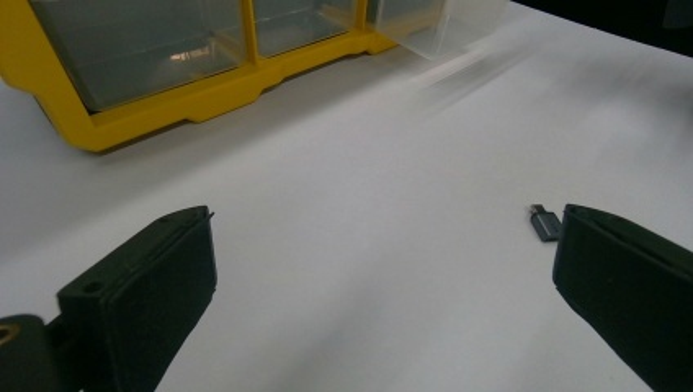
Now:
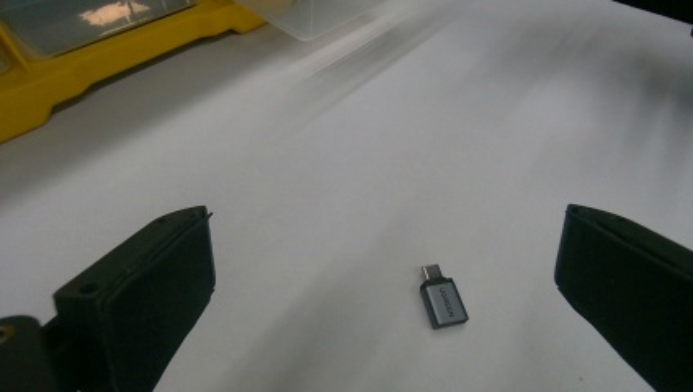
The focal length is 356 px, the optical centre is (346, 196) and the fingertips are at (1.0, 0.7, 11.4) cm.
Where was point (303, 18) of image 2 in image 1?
[432, 41]
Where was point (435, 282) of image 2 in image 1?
[543, 213]
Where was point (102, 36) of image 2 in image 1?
[296, 46]
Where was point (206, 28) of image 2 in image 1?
[352, 48]
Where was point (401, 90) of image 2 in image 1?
[497, 100]
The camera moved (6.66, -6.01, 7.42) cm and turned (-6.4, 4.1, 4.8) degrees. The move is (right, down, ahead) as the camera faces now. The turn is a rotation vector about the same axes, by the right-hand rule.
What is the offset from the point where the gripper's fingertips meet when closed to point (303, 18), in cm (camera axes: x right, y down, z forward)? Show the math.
Same point in image 1: (432, 41)
Lens distortion: small
Without the rotation = (432, 41) rotated by (6.4, -4.1, -4.8) degrees = (394, -12)
Parallax in x = 394 - 303 = 91 px
Pixels from centre = 394 - 346 = 48 px
Depth = (focal length * move right - pixels from centre * move ahead) / parallax = (356 * 6.66 - 48 * 7.42) / 91 = (2370.96 - 356.16) / 91 = 2014.8 / 91 = 22.1 cm
Right of the camera = (x - centre x) * depth / focal length = (303 - 346) * 22.1 / 356 = -2.7 cm
Down from the camera = (y - centre y) * depth / focal length = (18 - 196) * 22.1 / 356 = -11.1 cm
From the fingertips = (right, down, depth) - fingertips = (-2.7, -11.1, 22.1) - (1.0, 0.7, 11.4) = (-3.7, -11.8, 10.7) cm
Is that point where the fingertips would close? no
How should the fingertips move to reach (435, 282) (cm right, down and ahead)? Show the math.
Same point in image 1: (543, 213)
Lens distortion: small
Without the rotation = (543, 213) rotated by (6.4, -4.1, -4.8) degrees = (511, 158)
Parallax in y = 158 - 282 = -124 px
Pixels from centre = 158 - 196 = -38 px
Depth = (focal length * move down - pixels from centre * move ahead) / parallax = (356 * (-6.01) - (-38) * 7.42) / (-124) = (-2139.56 - (-281.96)) / (-124) = -1857.6 / (-124) = 15.0 cm
Right of the camera = (x - centre x) * depth / focal length = (435 - 346) * 15.0 / 356 = 3.8 cm
Down from the camera = (y - centre y) * depth / focal length = (282 - 196) * 15.0 / 356 = 3.6 cm
From the fingertips = (right, down, depth) - fingertips = (3.8, 3.6, 15.0) - (1.0, 0.7, 11.4) = (2.8, 2.9, 3.6) cm
Is that point where the fingertips would close? no
